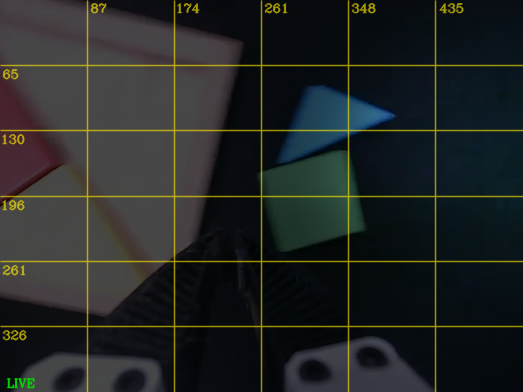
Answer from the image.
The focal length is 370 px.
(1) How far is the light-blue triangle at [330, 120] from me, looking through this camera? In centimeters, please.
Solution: About 15.5 centimetres.
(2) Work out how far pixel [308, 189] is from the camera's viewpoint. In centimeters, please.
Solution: About 15.8 centimetres.
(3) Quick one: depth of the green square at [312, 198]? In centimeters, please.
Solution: About 15.8 centimetres.
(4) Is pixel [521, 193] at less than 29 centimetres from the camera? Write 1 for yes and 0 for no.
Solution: 1
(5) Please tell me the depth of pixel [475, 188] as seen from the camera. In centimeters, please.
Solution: About 16.5 centimetres.
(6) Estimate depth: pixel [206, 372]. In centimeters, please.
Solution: About 17.3 centimetres.
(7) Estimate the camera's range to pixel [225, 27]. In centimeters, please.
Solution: About 15.8 centimetres.
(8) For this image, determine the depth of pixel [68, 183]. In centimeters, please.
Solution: About 16.1 centimetres.
